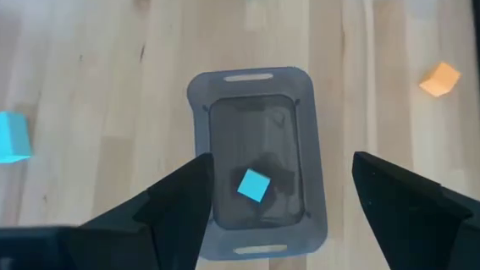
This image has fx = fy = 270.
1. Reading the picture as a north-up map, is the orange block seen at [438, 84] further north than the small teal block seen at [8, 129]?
yes
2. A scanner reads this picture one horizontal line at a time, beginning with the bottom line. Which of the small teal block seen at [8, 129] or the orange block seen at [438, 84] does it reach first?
the small teal block
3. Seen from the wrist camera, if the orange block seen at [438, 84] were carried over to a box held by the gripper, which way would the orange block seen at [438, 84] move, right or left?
left
